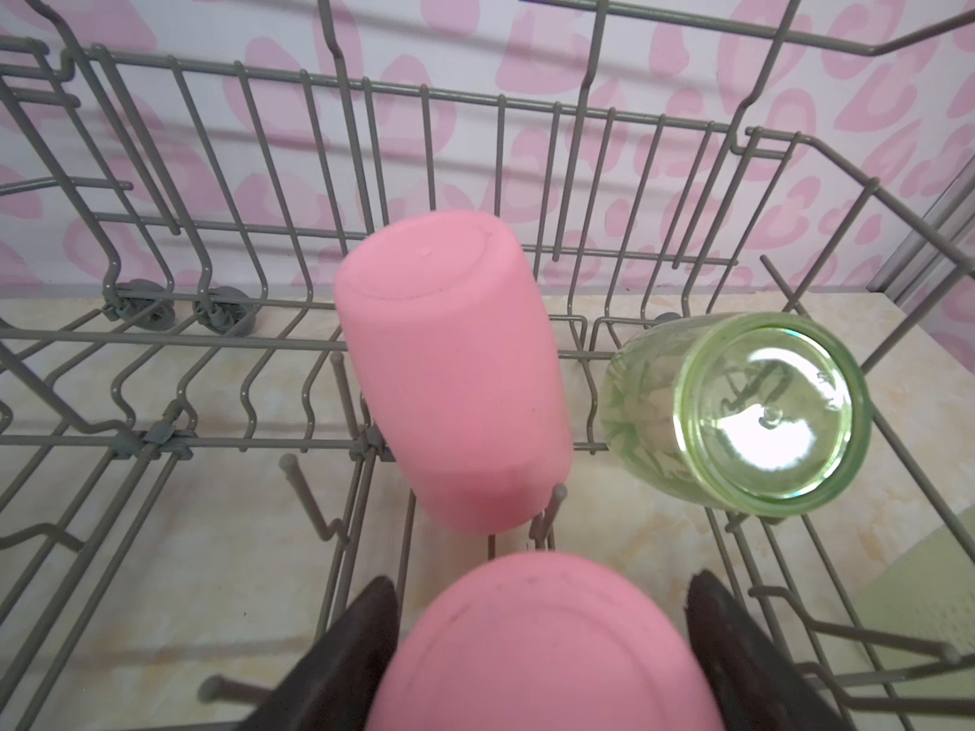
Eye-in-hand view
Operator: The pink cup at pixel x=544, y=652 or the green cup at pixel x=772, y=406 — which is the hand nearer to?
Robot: pink cup
